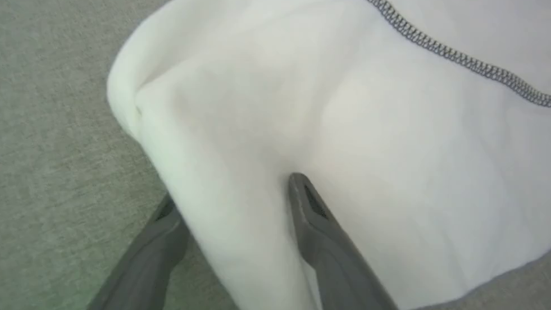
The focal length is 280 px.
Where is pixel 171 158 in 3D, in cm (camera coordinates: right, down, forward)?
(-3.3, 0.1, 8.5)

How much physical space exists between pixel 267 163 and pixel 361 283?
5.0cm

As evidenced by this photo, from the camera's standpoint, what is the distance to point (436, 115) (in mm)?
130

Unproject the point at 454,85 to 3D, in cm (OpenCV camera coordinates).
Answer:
(8.5, -3.3, 13.7)

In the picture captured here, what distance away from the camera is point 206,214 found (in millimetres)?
85

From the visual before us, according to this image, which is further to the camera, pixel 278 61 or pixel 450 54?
pixel 450 54

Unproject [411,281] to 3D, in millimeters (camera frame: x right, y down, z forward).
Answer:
(49, 46, 107)

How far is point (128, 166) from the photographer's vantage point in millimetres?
96

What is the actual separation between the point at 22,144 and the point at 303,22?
0.120m

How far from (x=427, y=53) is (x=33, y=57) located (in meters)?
0.175

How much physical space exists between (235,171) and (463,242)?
0.095 metres

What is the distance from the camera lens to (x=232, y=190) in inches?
3.52

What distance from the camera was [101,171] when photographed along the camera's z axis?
0.094 metres

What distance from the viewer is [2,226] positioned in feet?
0.265

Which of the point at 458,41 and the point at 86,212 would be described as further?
the point at 458,41

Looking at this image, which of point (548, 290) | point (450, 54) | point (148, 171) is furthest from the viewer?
point (450, 54)

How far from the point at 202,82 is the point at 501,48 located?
0.528 feet

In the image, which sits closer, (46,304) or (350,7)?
(46,304)

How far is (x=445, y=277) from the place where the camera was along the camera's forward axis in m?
0.111

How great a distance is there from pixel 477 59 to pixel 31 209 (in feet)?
0.672

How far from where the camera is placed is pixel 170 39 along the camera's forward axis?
9.9 cm

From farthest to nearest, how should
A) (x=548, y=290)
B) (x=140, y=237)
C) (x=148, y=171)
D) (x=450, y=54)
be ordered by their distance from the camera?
(x=450, y=54) > (x=548, y=290) > (x=148, y=171) > (x=140, y=237)

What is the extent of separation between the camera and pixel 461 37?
147 mm
